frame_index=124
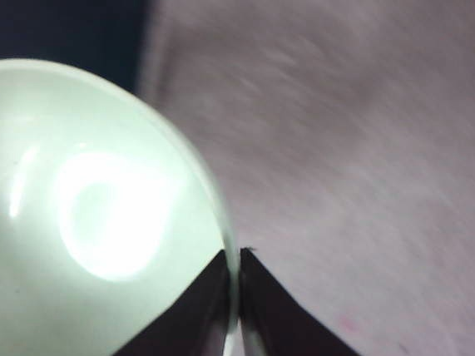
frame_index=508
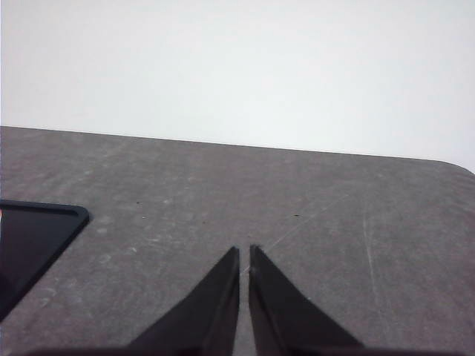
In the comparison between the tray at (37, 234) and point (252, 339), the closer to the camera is point (252, 339).
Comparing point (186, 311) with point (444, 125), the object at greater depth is point (444, 125).
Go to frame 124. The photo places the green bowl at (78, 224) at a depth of 166 millimetres.
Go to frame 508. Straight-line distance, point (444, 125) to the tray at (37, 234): 751 millimetres.
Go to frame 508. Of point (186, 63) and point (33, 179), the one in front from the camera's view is point (33, 179).
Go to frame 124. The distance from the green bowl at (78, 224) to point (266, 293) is 107 millimetres.
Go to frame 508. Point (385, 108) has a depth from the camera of 696 millimetres.
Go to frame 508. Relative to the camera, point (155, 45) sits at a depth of 661 millimetres.
